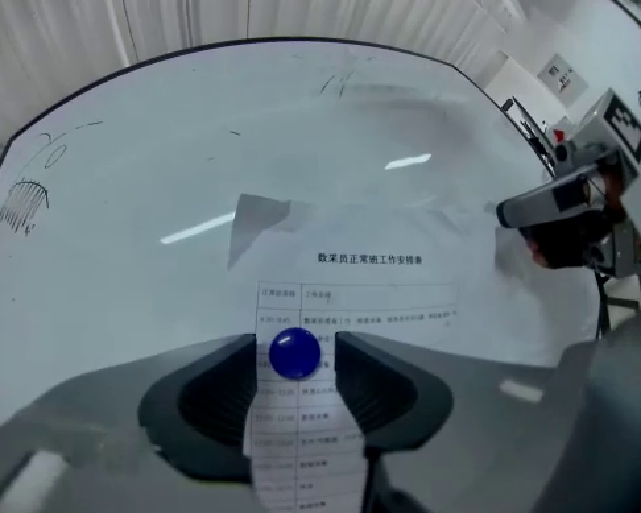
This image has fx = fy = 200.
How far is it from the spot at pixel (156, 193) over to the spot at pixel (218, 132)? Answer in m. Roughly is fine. about 0.08 m
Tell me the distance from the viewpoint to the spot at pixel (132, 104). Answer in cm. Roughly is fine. about 12 cm
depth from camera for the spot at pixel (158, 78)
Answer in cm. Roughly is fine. about 14 cm
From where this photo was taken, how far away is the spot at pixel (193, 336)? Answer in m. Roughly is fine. about 0.11 m
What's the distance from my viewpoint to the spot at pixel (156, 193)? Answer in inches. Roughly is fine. about 5 in
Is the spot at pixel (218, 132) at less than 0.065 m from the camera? nope
